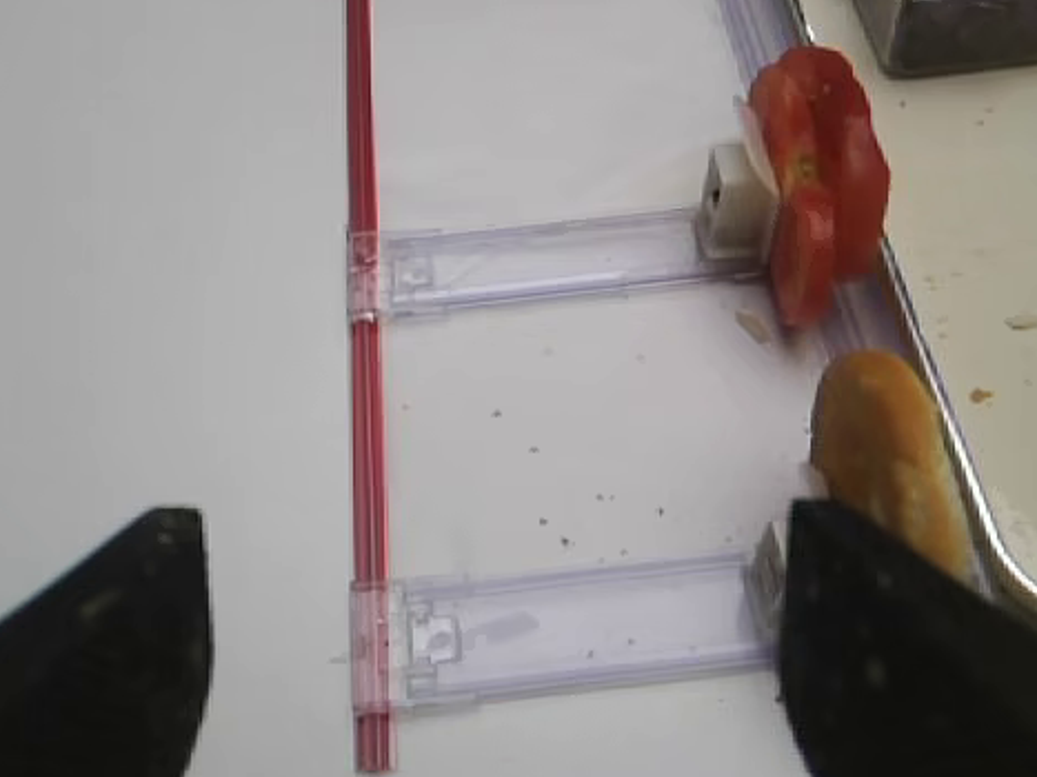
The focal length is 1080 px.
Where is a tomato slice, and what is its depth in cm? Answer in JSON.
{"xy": [804, 247], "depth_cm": 34.0}
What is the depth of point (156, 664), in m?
0.10
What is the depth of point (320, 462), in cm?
36.7
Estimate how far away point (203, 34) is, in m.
0.49
